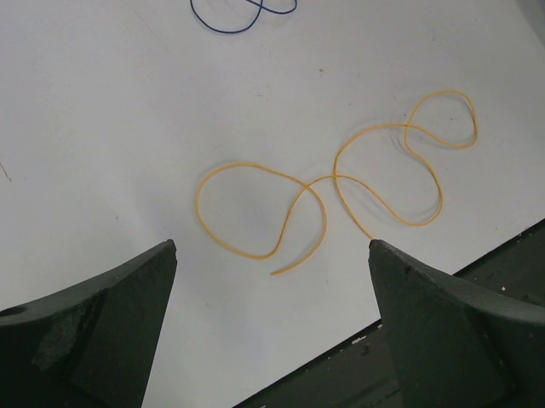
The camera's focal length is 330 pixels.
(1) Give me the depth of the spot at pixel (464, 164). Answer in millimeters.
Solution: Around 340 mm.
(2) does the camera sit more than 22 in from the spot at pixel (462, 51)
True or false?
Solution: False
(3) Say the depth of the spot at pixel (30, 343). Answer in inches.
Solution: Around 2.4 in.
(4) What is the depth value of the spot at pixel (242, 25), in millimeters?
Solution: Approximately 347 mm.
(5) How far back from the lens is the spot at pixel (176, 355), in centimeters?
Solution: Estimated at 31.4 cm.
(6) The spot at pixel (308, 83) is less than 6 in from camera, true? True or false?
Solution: False
